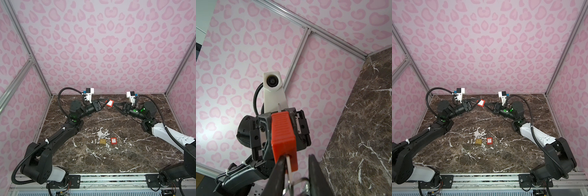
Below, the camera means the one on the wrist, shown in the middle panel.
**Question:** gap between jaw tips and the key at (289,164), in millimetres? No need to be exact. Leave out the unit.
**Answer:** 5

